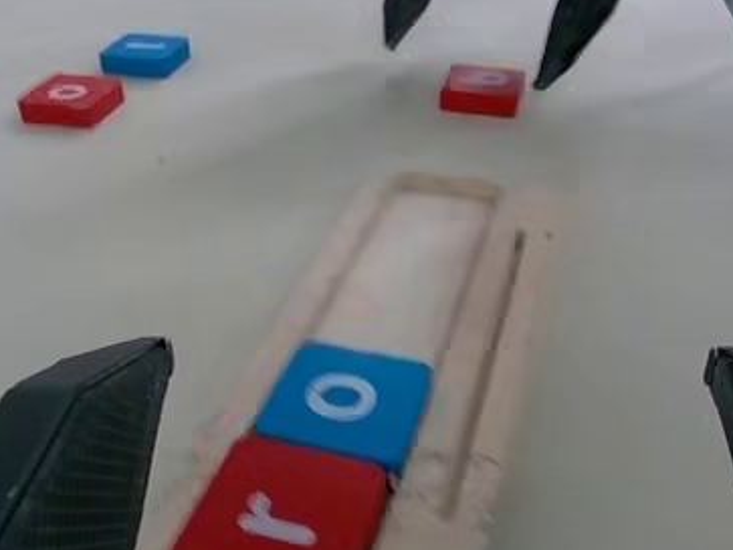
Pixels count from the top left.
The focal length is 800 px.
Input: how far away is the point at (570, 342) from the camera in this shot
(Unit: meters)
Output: The range from the camera to the point at (570, 342) is 0.223m.
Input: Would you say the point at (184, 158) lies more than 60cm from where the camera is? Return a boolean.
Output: False
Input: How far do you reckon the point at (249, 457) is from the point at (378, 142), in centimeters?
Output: From the point at (249, 457) to the point at (378, 142) it is 18.6cm.
